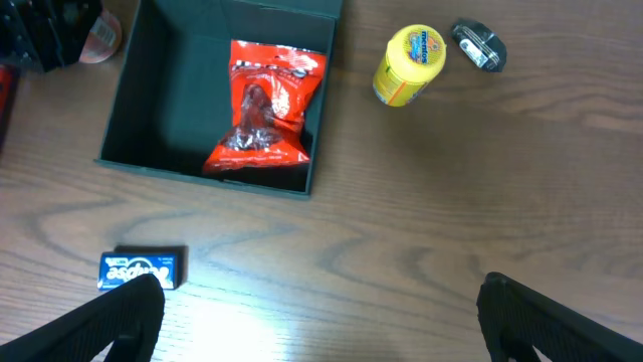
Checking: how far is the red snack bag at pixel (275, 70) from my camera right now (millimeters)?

350 mm

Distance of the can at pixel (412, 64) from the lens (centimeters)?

30.7 cm

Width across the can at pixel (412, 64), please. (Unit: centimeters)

5.3 cm

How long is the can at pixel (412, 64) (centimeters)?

9.1 cm

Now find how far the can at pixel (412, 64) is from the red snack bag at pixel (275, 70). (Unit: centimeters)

14.1 cm

